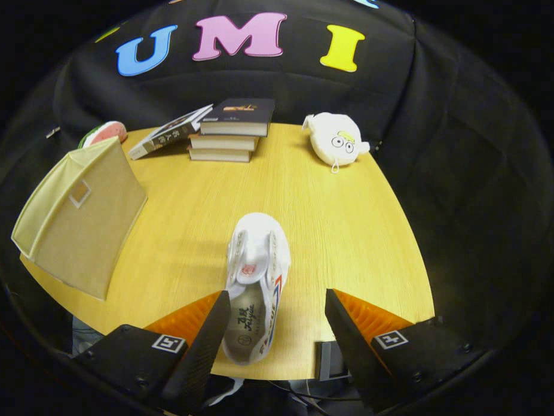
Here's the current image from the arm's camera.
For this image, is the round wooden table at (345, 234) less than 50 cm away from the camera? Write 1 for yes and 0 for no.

1

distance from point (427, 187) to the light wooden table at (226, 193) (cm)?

roughly 82.7 cm

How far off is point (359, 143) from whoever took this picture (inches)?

roughly 18.4 in

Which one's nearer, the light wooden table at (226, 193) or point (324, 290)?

point (324, 290)

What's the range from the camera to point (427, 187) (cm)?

roughly 68.3 cm

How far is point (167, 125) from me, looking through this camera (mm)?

roughly 504 mm

